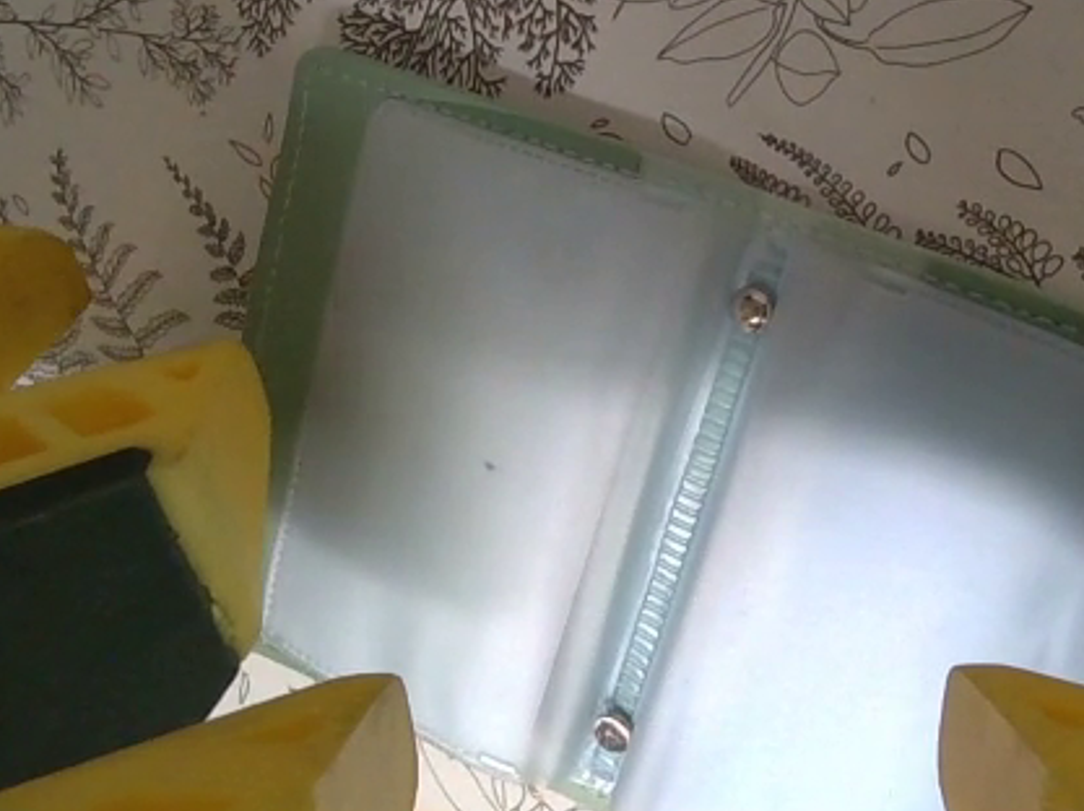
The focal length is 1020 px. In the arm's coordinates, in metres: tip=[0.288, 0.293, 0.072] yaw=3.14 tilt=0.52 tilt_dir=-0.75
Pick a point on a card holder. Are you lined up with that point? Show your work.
Card holder: pixel (666, 466)
Where the gripper would land: (829, 538)
Error right in the image ≈ -0.025 m
Error up in the image ≈ 0.009 m
Image right, in the arm's axes = (cos(yaw), sin(yaw)) = (cos(3.14), sin(3.14)) = (-1.000, 0.002)
Image up, in the arm's axes = (-sin(yaw), cos(yaw)) = (-0.002, -1.000)
Move = error right × image right + error up × image up = -0.025 × (-1.000, 0.002) + 0.009 × (-0.002, -1.000) = (0.025, -0.009) m
Target = tip + move = (0.288, 0.293) + (0.025, -0.009) = (0.313, 0.284) m
Distance to move = √(0.025² + (-0.009)²) = 0.027 m
Lined up (within 0.02 m)? 0.027 ≥ 0.02, so no
